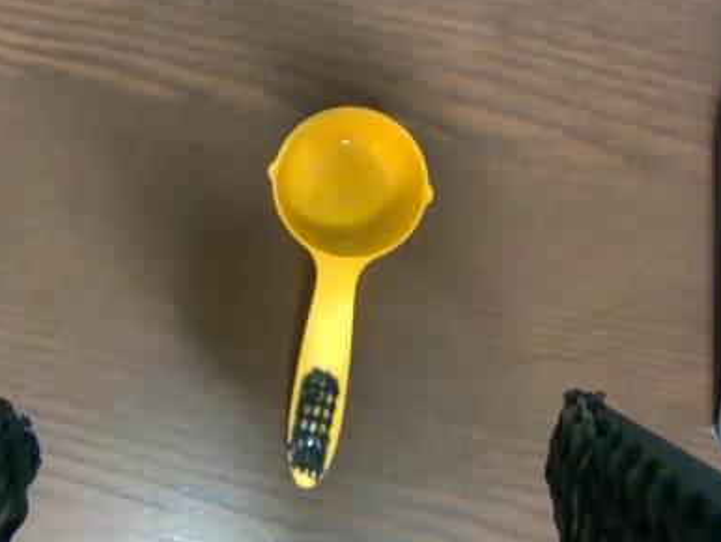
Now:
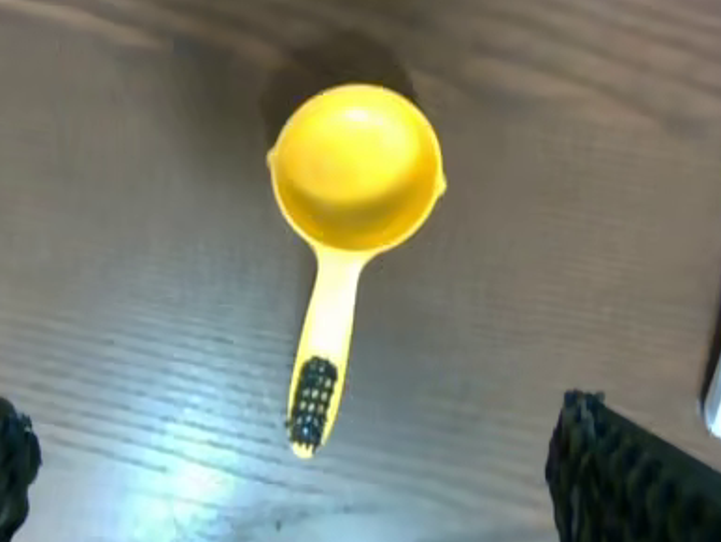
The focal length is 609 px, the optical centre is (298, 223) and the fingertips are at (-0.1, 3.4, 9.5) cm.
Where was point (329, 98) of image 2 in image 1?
[324, 117]
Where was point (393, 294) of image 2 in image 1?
[393, 315]
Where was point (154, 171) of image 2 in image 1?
[164, 202]
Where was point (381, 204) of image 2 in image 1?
[374, 212]
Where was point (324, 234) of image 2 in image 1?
[321, 241]
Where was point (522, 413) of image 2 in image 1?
[531, 440]
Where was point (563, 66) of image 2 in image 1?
[531, 112]
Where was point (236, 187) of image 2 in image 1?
[237, 217]
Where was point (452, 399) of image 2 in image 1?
[459, 423]
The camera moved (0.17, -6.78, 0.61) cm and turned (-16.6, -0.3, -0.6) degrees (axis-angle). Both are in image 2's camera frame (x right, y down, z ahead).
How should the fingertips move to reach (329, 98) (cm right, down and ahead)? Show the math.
Same point in image 1: (324, 117)
Lens distortion: small
With the camera's turn undone = (324, 117) rotated by (16.6, 0.3, 0.6) degrees = (332, -80)
Disparity in y = -80 - 98 = -178 px
Pixels from centre = -80 - 223 = -303 px
Depth = (focal length * move down - pixels from centre * move ahead) / disparity = (609 * (-6.78) - (-303) * 0.61) / (-178) = (-4129.02 - (-184.83)) / (-178) = -3944.19 / (-178) = 22.2 cm
Right of the camera = (x - centre x) * depth / focal length = (329 - 298) * 22.2 / 609 = 1.1 cm
Down from the camera = (y - centre y) * depth / focal length = (98 - 223) * 22.2 / 609 = -4.6 cm
Offset = (right, down, depth) - fingertips = (1.1, -4.6, 22.2) - (-0.1, 3.4, 9.5) = (1.2, -8.0, 12.7) cm
Between the fingers? no
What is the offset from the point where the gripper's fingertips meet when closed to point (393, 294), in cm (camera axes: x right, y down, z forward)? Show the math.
Same point in image 1: (393, 315)
Lens distortion: small
With the camera's turn undone = (393, 315) rotated by (16.6, 0.3, 0.6) degrees = (396, 138)
Disparity in y = 138 - 294 = -156 px
Pixels from centre = 138 - 223 = -85 px
Depth = (focal length * move down - pixels from centre * move ahead) / disparity = (609 * (-6.78) - (-85) * 0.61) / (-156) = (-4129.02 - (-51.85)) / (-156) = -4077.17 / (-156) = 26.1 cm
Right of the camera = (x - centre x) * depth / focal length = (393 - 298) * 26.1 / 609 = 4.1 cm
Down from the camera = (y - centre y) * depth / focal length = (294 - 223) * 26.1 / 609 = 3.0 cm
Offset = (right, down, depth) - fingertips = (4.1, 3.0, 26.1) - (-0.1, 3.4, 9.5) = (4.2, -0.4, 16.6) cm
Between the fingers? no
